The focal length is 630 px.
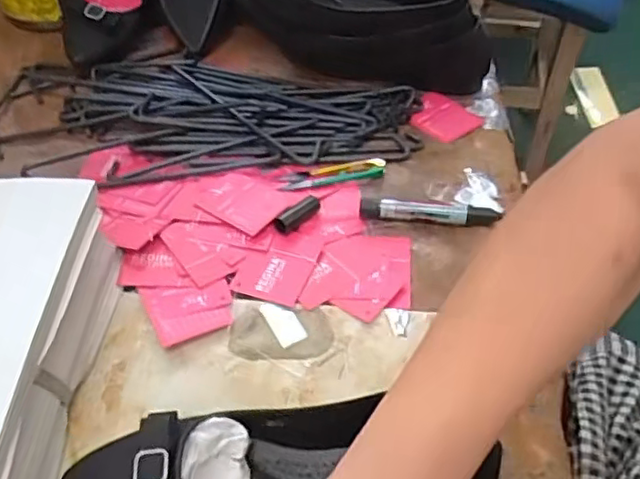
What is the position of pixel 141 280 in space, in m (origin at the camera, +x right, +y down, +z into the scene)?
(-0.141, 0.032, 0.491)

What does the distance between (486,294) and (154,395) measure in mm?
242

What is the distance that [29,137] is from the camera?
63.1 centimetres

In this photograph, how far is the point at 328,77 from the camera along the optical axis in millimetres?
686

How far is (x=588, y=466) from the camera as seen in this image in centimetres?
41.5

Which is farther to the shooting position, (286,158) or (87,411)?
(286,158)

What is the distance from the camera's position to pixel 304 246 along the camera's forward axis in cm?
52.1

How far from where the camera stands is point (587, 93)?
1.80m

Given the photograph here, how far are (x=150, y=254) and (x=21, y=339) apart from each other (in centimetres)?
13.9

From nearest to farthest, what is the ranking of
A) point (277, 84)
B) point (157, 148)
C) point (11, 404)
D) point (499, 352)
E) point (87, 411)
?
point (499, 352) → point (11, 404) → point (87, 411) → point (157, 148) → point (277, 84)

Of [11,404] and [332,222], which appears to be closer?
[11,404]

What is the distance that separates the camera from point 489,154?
60.7cm

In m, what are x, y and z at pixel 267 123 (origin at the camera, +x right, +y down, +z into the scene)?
(-0.052, -0.115, 0.614)

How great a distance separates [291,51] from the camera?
26.57 inches

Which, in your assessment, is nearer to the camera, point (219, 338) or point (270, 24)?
point (219, 338)

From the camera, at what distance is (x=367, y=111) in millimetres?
635

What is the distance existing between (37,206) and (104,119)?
0.721 ft

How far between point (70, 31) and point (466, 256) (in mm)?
491

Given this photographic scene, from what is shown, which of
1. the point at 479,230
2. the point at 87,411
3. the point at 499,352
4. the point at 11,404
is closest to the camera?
the point at 499,352

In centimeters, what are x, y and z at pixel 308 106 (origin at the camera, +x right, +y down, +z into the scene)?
(-1.2, -13.6, 63.8)

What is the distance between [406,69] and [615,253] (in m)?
0.45

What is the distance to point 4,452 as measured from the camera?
369 mm

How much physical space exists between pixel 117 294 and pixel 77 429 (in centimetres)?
10.7
